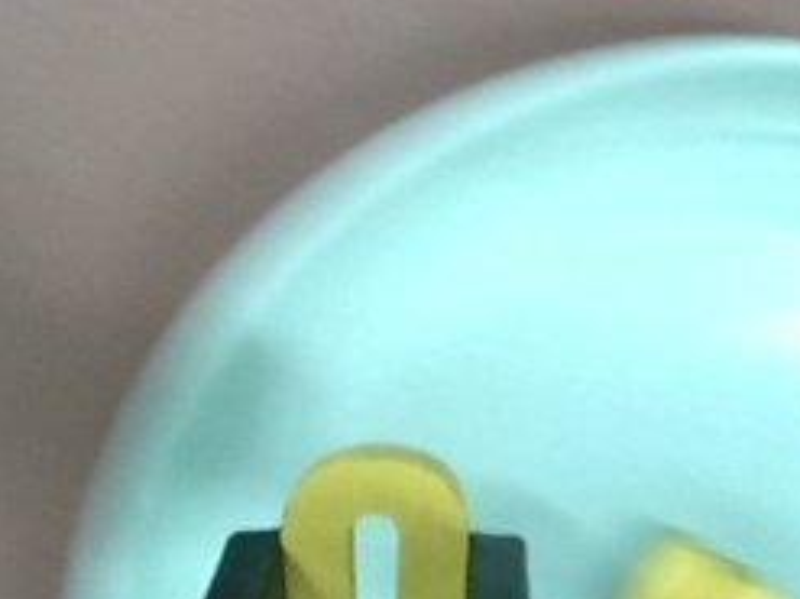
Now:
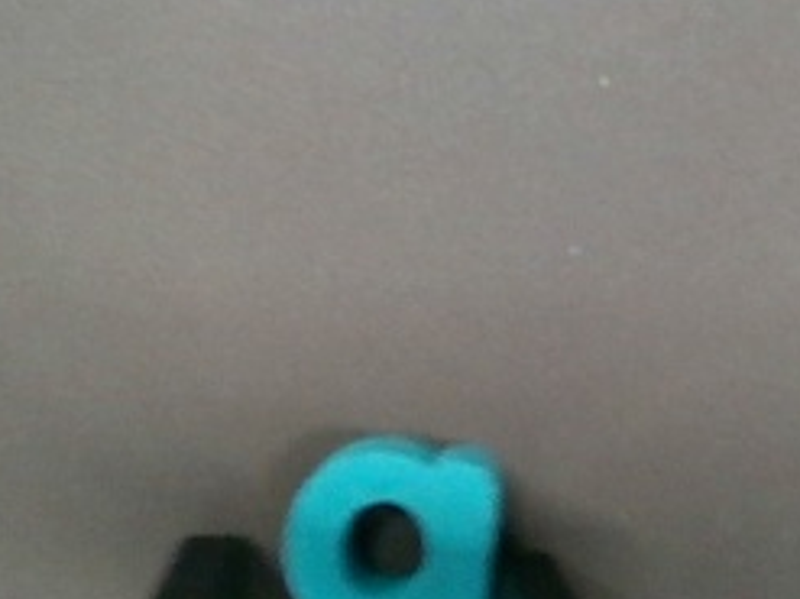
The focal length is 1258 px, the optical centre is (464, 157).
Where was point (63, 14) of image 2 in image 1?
out of view
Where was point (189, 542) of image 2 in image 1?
on the gripper
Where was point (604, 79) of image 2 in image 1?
out of view
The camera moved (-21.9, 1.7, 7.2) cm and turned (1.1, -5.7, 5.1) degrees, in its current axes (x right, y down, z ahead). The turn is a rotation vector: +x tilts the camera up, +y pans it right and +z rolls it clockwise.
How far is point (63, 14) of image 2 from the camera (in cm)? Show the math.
In image 1: out of view, so can't triangulate
Estimated depth ≈ 15.6 cm
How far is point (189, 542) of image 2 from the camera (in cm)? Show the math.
In image 1: it moves with the camera, so can't triangulate
Estimated depth ≈ 15.4 cm
